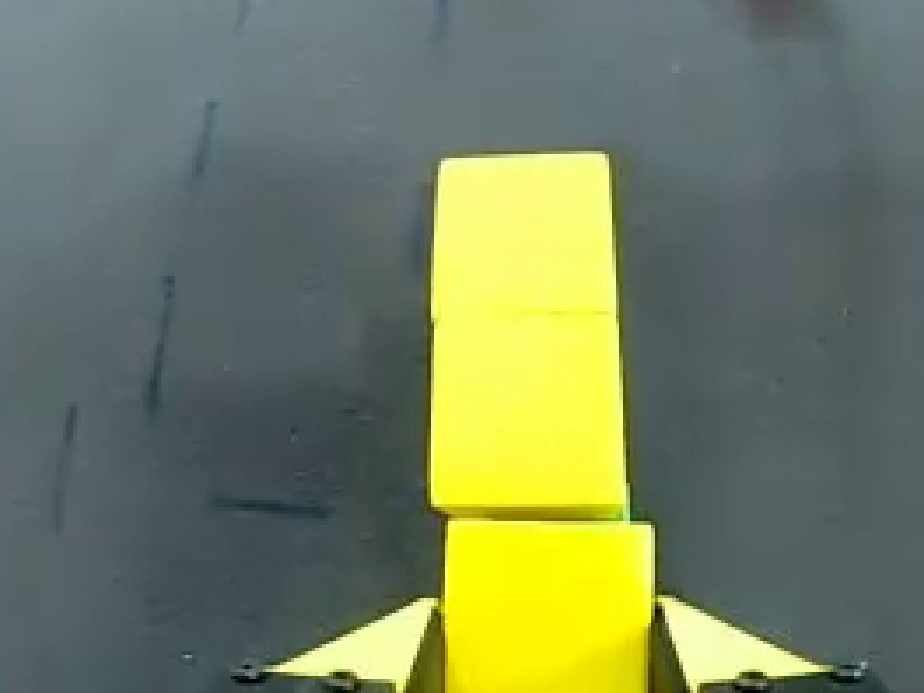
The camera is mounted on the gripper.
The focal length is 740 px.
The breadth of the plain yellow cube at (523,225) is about 30 mm.
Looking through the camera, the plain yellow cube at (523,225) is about 124 mm away.
